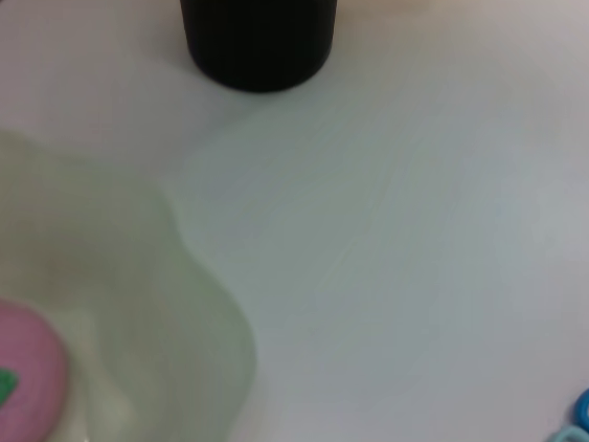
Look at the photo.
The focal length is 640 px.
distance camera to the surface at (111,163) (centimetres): 31.4
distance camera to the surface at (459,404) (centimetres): 26.3
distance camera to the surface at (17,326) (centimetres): 24.7
